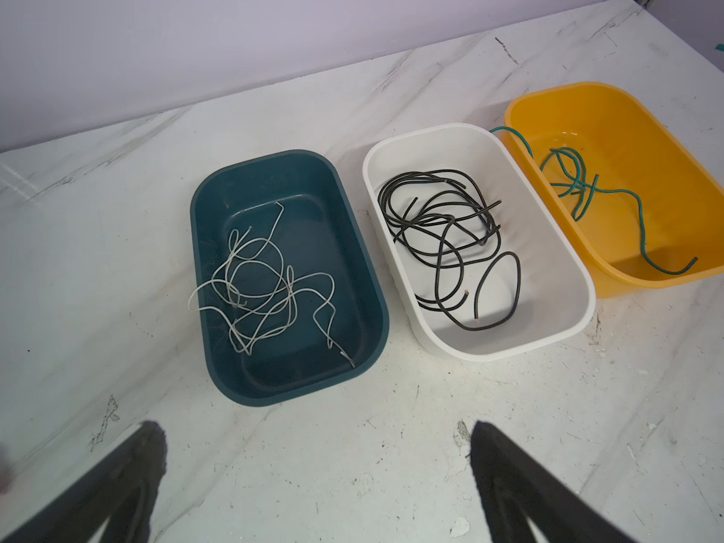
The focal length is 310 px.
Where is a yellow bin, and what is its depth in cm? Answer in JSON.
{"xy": [589, 117], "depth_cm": 39.7}
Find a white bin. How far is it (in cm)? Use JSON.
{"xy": [556, 300], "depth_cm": 29.9}
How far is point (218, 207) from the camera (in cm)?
36.7
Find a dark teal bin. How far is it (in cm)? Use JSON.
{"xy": [290, 366], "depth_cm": 31.5}
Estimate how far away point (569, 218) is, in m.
0.30
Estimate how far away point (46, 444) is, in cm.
30.2
